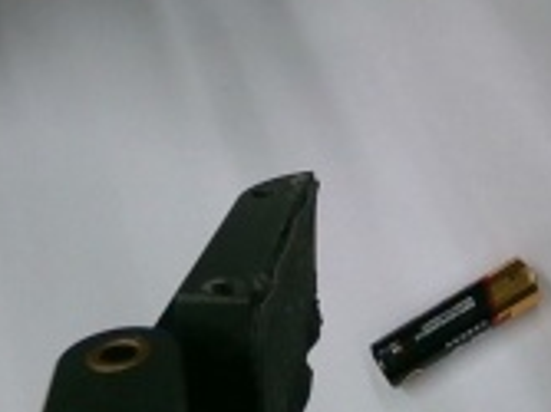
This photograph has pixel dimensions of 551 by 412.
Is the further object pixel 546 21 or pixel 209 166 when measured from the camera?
pixel 209 166

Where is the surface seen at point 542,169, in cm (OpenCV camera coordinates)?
(8.2, -1.1, 20.9)

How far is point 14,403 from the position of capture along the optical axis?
0.243 metres

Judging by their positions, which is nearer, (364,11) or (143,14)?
(364,11)

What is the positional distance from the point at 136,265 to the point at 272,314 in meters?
0.180

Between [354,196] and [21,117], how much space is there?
0.136m

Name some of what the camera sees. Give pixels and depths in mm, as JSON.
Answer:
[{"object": "battery", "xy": [453, 324], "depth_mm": 188}]

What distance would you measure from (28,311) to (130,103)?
79 mm

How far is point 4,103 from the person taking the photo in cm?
29.3

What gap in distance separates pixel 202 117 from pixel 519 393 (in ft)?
0.465

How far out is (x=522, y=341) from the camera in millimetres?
194

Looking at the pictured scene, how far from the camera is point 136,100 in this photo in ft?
0.894

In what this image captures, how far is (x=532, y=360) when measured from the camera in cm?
19.1

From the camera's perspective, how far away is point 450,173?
22.0 centimetres

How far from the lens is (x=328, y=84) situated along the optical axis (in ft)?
0.811

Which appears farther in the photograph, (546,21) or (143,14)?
(143,14)

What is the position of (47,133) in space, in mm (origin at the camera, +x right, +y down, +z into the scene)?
(-82, -27, 280)

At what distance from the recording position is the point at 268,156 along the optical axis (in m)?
0.245
